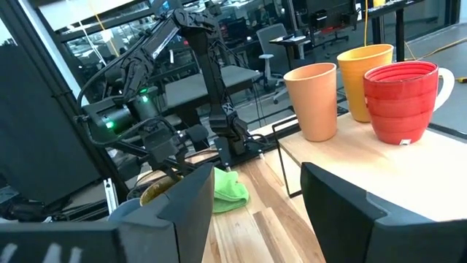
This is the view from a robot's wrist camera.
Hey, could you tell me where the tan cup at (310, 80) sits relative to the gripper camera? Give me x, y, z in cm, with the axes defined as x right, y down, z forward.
[11.3, -8.0, 37.3]
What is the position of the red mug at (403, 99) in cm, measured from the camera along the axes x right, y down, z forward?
[22.4, -4.3, 32.1]
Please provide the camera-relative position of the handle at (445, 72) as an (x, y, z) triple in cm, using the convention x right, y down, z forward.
[30.2, -8.6, 34.4]
